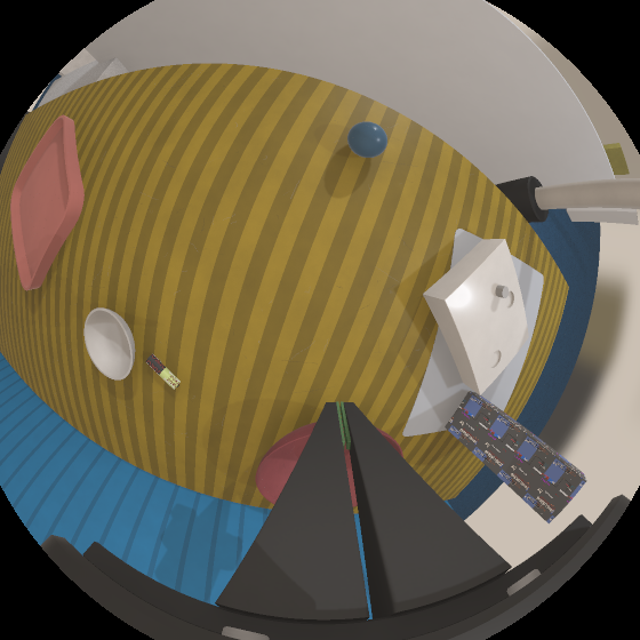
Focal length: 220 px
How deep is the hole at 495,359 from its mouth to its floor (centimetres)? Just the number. 0.3
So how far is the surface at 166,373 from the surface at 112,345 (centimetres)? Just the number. 9.7
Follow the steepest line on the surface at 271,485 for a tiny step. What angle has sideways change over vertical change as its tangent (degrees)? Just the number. 28
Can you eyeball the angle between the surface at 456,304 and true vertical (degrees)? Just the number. 90
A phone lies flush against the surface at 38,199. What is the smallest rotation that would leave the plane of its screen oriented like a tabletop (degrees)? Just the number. 0
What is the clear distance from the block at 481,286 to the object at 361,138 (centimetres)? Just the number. 16.3
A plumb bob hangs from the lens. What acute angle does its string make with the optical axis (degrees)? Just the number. 16
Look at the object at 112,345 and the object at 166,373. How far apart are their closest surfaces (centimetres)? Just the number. 1.5
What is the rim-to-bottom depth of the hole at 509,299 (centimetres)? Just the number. 0.4
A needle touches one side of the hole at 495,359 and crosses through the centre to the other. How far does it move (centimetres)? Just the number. 2.8
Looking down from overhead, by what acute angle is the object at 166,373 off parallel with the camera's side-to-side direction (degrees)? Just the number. 48
